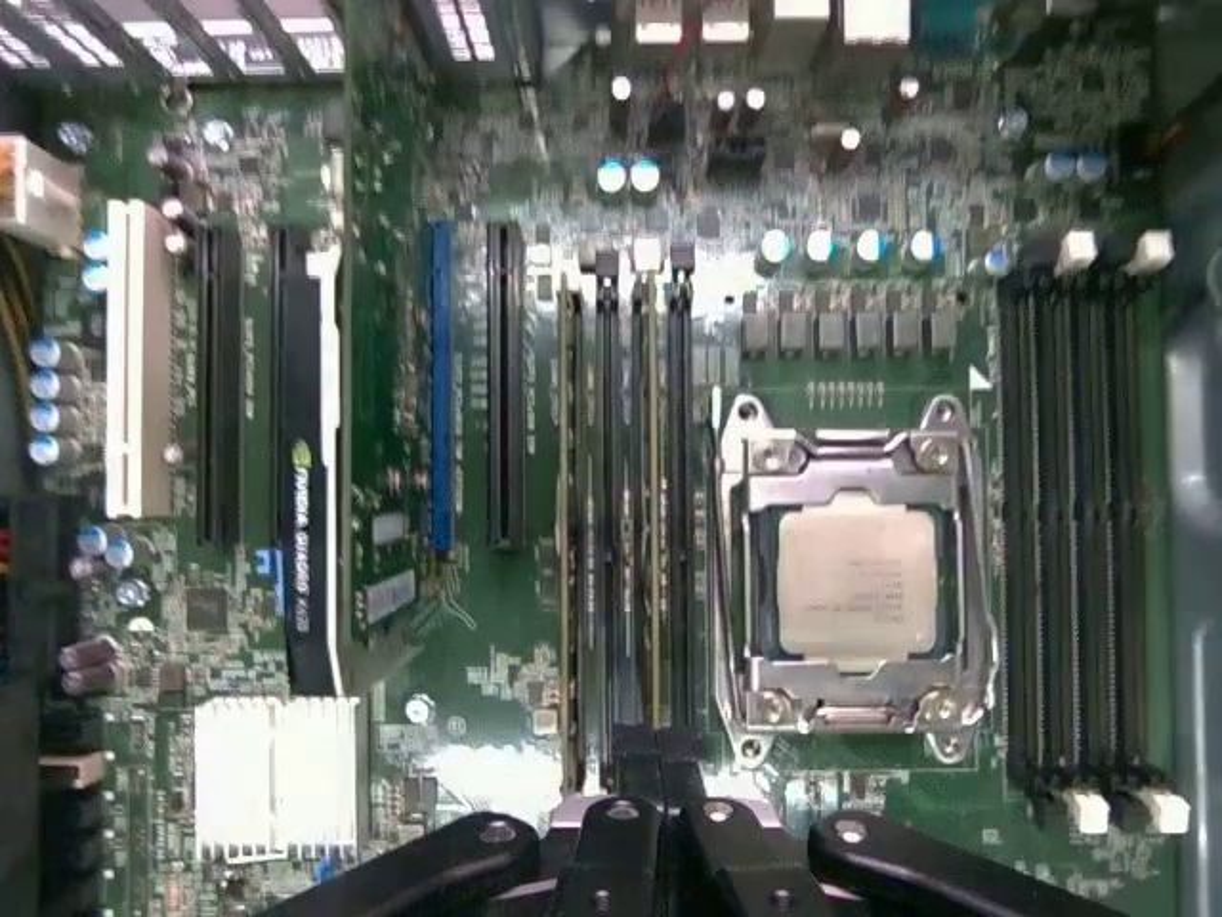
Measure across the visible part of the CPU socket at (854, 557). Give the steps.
True span: about 8.3 cm
Edges: (854, 430), (854, 730)
Apparent span = 730 - 430 = 300 px
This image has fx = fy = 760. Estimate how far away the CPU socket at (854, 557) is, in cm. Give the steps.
Depth = focal length * true span / apparent span = 760 * 8.3 / 300 = 21.0 cm
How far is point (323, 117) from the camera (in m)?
0.218
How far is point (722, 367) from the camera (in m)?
0.214
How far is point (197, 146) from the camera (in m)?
0.217
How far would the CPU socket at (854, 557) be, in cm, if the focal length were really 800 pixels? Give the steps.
Depth = focal length * true span / apparent span = 800 * 8.3 / 300 = 22.1 cm
